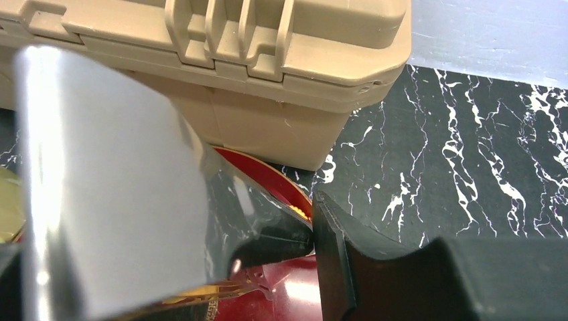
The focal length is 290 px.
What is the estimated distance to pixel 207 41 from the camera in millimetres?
144

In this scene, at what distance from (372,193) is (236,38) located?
9.13 inches

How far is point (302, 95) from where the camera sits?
16.7 centimetres

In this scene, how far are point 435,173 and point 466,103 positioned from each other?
0.411 feet

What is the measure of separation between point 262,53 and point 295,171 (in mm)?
184

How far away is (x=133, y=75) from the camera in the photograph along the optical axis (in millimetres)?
215

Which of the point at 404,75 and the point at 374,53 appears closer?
the point at 374,53

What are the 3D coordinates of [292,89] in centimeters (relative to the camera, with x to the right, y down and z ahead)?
(0.4, -4.2, 16.4)

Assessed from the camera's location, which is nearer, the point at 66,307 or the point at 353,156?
the point at 66,307

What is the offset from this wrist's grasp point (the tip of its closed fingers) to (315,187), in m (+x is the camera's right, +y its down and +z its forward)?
(0.041, 0.009, 0.170)

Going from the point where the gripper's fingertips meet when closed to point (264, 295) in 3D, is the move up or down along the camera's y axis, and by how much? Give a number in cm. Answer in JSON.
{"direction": "down", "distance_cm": 10.4}

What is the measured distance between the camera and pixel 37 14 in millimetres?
160

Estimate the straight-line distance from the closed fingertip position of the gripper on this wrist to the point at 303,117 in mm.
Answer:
95

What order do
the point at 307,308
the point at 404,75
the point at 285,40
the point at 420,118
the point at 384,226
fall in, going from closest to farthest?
the point at 285,40 < the point at 307,308 < the point at 384,226 < the point at 420,118 < the point at 404,75

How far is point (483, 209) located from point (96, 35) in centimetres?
38.3

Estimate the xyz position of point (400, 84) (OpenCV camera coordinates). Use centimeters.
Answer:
(15.7, -10.7, 39.3)

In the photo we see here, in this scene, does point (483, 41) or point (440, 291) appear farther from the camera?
point (483, 41)

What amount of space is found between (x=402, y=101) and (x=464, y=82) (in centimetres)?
10.3

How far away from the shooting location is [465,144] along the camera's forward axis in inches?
14.06

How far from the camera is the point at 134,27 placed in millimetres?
152

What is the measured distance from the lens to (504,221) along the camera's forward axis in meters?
0.32

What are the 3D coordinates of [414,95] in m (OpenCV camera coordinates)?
(0.173, -0.091, 0.386)

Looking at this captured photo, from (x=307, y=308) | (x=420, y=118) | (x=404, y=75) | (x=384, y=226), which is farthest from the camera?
(x=404, y=75)

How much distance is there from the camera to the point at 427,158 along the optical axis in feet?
1.13

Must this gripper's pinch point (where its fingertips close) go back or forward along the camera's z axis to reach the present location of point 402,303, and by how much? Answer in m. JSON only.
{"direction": "back", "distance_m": 0.103}

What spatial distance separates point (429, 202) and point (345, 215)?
0.25 meters

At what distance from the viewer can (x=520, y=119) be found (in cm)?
37.9
